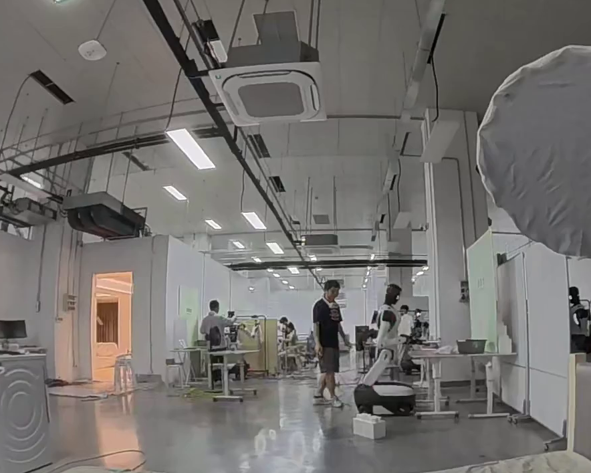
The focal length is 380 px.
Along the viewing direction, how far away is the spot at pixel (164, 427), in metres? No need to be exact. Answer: 3.80 metres.
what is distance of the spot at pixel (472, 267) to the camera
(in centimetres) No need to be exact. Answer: 460 centimetres.
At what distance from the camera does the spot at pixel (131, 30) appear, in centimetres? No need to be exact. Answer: 496 centimetres.
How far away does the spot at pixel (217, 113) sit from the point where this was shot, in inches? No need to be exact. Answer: 185 inches.
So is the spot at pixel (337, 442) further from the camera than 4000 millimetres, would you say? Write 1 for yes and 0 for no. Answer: 0
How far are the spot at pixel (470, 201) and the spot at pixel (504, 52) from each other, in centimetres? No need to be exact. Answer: 269 centimetres.
